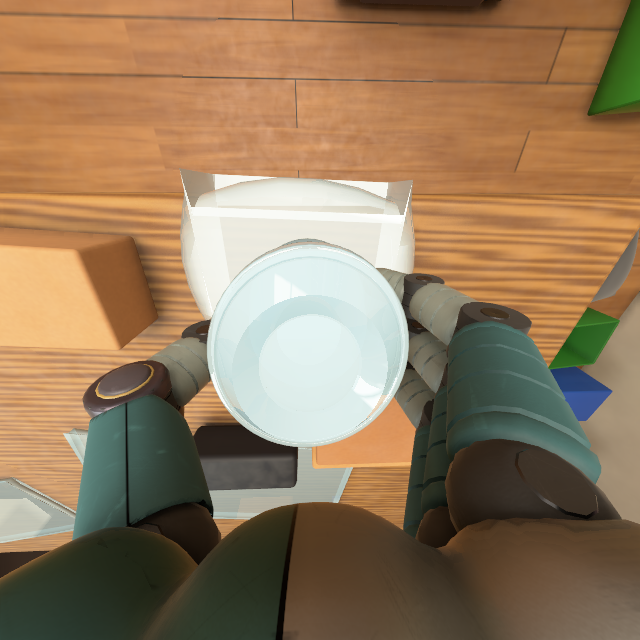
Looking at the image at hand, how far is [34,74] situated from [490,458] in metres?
1.460

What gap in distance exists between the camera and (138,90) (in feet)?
2.522

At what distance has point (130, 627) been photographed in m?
0.035

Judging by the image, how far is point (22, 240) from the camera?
24.8 cm

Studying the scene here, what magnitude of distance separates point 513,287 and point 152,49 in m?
1.230

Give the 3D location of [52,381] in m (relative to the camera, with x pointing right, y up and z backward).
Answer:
(-0.510, -0.117, -0.431)

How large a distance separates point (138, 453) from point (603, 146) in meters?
1.609

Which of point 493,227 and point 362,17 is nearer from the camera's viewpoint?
point 493,227

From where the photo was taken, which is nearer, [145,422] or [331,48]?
[145,422]

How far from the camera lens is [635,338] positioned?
48.45 inches

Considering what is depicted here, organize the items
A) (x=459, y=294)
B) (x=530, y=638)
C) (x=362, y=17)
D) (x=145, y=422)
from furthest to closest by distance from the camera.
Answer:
(x=362, y=17), (x=459, y=294), (x=145, y=422), (x=530, y=638)

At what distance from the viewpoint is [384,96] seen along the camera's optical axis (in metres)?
0.797

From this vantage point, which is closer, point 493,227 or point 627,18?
point 493,227

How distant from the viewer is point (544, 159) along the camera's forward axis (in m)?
0.905

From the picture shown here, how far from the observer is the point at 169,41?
2.350 feet

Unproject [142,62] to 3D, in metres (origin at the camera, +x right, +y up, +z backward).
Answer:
(-0.579, 0.840, -0.737)

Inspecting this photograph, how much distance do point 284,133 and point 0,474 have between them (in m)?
1.309

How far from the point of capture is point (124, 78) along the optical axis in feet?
2.472

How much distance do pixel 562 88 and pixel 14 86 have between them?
188.2cm

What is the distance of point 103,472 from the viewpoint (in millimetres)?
77

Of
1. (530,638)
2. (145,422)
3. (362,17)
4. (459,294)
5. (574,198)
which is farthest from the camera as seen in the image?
(362,17)

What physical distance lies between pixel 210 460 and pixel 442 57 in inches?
52.56

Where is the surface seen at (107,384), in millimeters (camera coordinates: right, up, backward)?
(-101, -31, -108)
